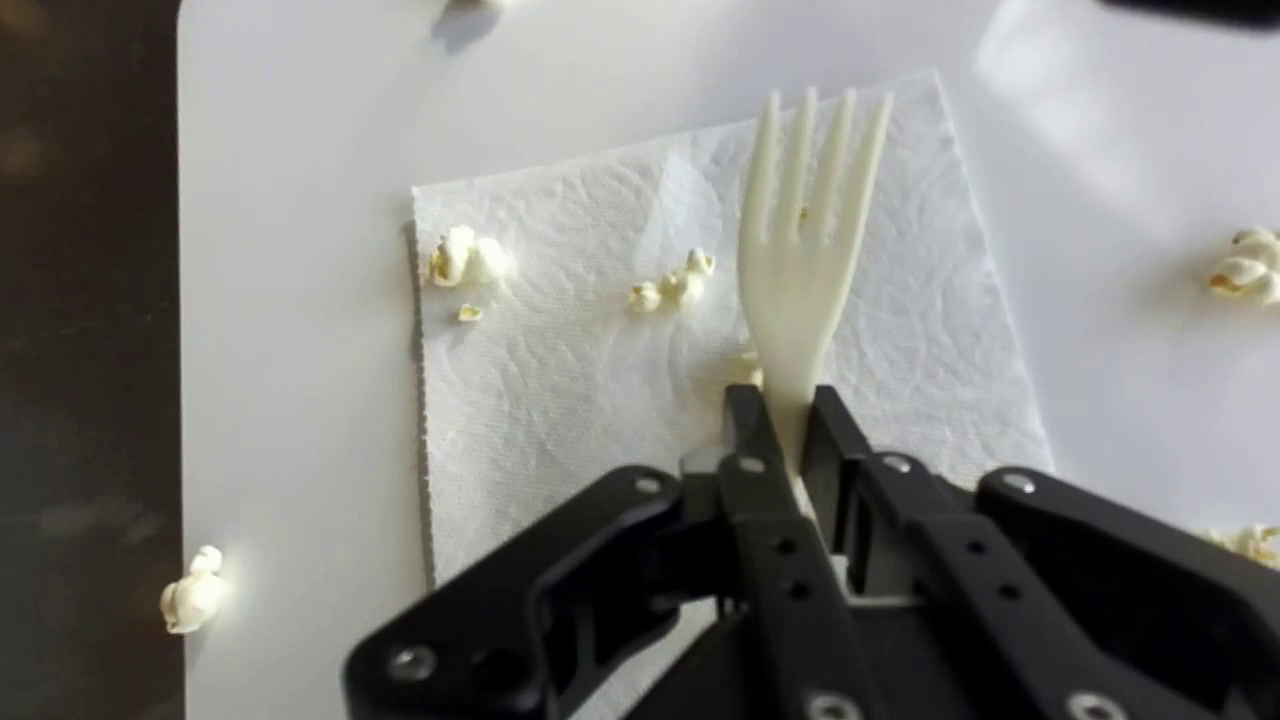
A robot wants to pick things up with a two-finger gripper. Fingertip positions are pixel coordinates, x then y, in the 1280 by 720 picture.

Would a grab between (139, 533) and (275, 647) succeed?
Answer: Yes

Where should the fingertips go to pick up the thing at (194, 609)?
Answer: [[168, 550], [244, 631]]

